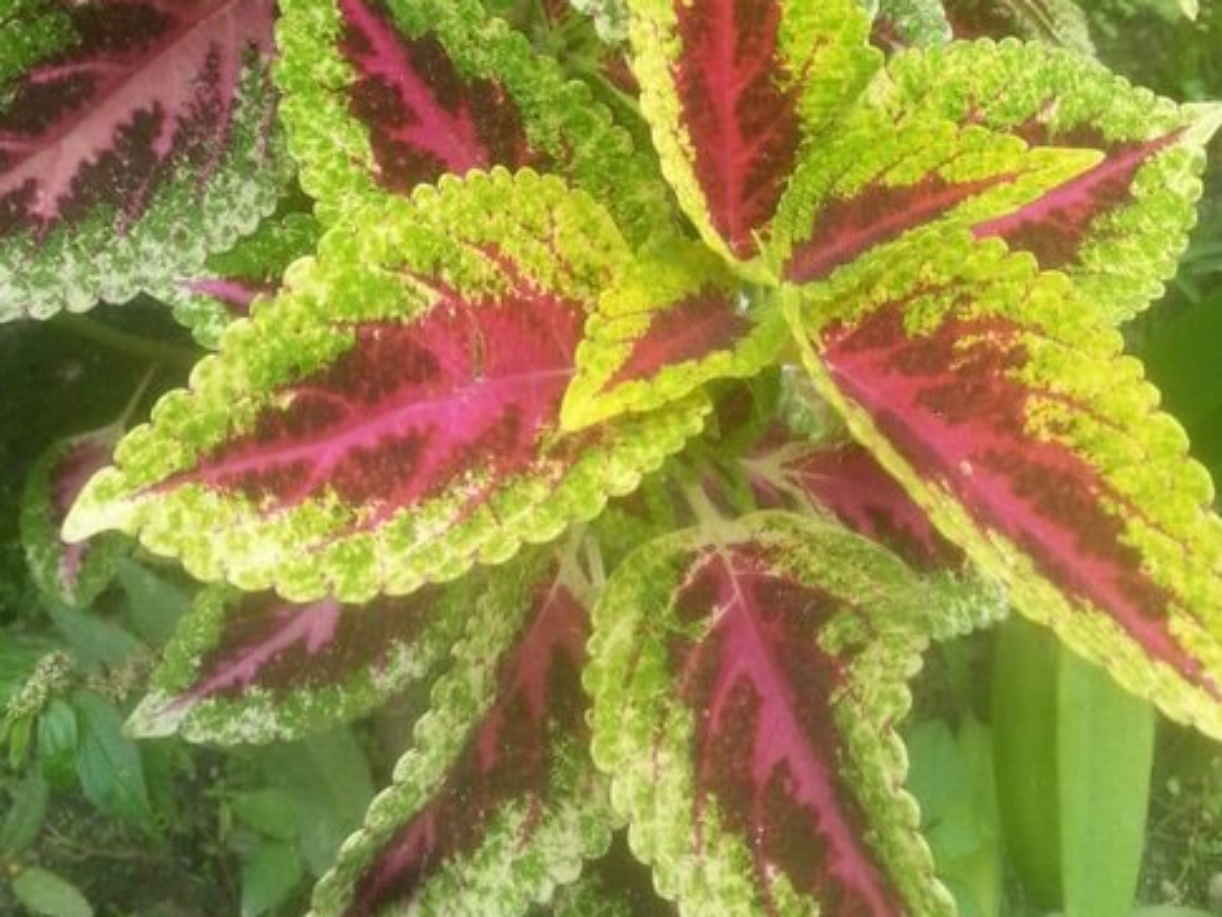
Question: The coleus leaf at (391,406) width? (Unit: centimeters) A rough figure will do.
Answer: ~5 centimeters

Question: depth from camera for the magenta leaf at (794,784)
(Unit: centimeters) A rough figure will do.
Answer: ~38 centimeters

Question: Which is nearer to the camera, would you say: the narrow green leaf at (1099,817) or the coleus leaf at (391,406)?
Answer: the coleus leaf

